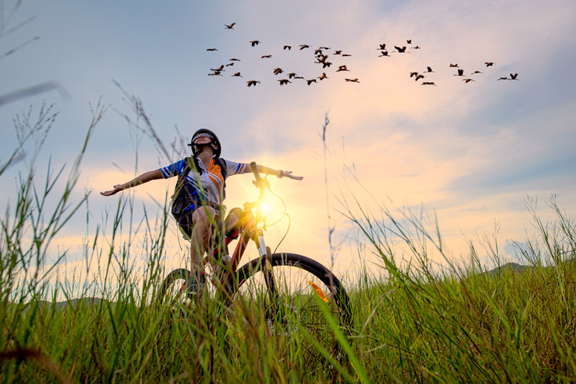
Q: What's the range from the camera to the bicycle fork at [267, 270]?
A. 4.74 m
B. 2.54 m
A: B.
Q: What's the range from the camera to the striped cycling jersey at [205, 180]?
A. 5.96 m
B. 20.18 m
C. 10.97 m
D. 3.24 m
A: D.
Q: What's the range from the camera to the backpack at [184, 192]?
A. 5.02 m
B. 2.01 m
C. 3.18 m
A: C.
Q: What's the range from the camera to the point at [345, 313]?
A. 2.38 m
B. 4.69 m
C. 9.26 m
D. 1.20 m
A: A.
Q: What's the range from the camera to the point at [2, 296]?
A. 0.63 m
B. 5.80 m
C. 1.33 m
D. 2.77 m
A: C.
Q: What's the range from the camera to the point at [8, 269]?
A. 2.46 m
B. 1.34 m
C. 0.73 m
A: B.
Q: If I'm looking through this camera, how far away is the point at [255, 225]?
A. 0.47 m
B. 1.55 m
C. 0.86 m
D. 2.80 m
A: D.
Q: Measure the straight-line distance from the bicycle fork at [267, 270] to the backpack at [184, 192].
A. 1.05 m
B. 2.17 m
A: A.
